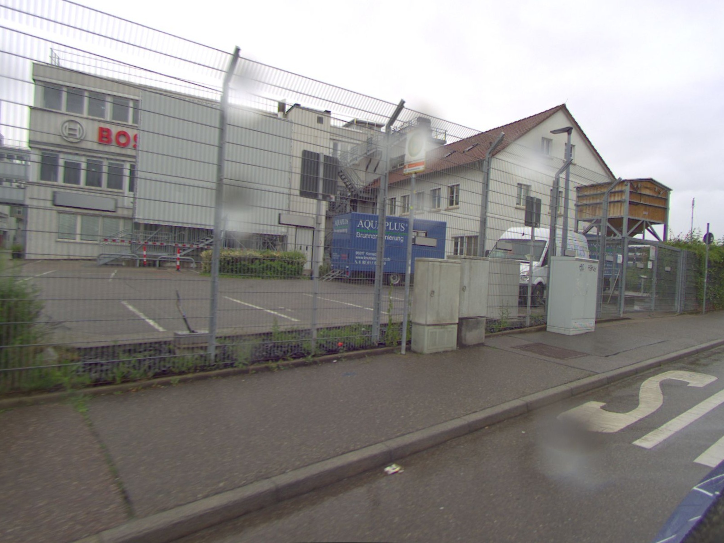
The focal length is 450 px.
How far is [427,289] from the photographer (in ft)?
22.3

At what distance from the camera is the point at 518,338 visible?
825 cm

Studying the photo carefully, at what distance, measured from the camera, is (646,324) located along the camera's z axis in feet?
36.6

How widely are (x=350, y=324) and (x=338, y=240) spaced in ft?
41.2

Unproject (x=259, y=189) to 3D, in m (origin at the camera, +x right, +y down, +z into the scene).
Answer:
(-1.22, -0.93, 5.28)

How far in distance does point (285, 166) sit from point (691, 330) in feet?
34.0

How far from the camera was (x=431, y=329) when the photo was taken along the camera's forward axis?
6.85 m

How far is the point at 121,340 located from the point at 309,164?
3.04m

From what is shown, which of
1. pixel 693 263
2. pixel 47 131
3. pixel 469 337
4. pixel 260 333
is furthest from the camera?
pixel 693 263

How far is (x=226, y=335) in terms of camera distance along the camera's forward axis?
5.83 m

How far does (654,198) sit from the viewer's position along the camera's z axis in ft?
64.9

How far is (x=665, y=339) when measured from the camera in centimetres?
923

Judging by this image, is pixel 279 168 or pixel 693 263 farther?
pixel 693 263

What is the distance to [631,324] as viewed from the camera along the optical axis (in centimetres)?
1107

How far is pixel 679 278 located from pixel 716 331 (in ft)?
14.1

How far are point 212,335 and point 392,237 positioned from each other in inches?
539

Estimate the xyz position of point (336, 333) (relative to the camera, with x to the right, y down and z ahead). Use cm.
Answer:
(-38, 88, 667)

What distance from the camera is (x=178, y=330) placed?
17.9 ft

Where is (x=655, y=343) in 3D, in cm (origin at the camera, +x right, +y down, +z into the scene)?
(554, 130, 870)

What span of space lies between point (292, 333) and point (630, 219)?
688 inches

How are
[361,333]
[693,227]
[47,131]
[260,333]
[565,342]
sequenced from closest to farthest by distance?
[47,131], [260,333], [361,333], [565,342], [693,227]

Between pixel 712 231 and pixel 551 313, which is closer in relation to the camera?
pixel 551 313

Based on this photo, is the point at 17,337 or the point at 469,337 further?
the point at 469,337
